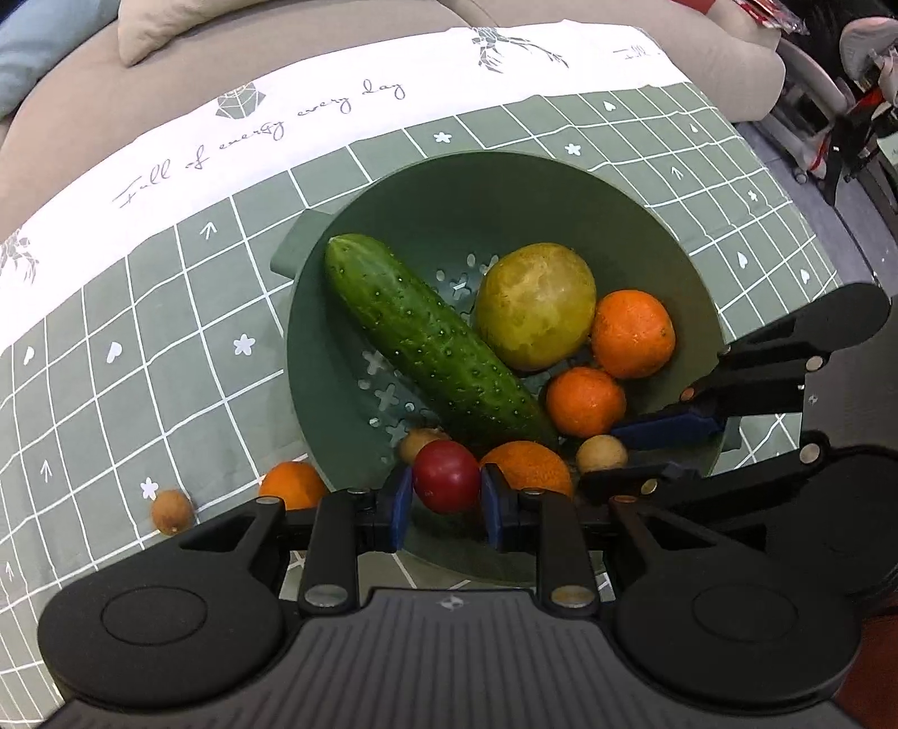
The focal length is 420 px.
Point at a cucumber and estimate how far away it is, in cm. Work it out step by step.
Location: (432, 342)
Endpoints: (406, 376), (466, 322)
Apparent size = √((466 - 406)² + (376 - 322)²) = 81 px
Actual size ≈ 3.5 cm
Depth = focal length · actual size / apparent size = 420 · 3.5 / 81 = 18.1 cm
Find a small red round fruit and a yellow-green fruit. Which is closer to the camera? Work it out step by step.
Small red round fruit: at (445, 476), depth ≈ 15.1 cm
Yellow-green fruit: at (535, 305), depth ≈ 19.1 cm
Depths: 15.1 < 19.1
Answer: small red round fruit
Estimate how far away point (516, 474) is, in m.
0.166
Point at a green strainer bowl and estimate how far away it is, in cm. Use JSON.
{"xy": [505, 190], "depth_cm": 20.3}
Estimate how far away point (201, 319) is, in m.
0.227
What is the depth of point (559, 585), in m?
0.062
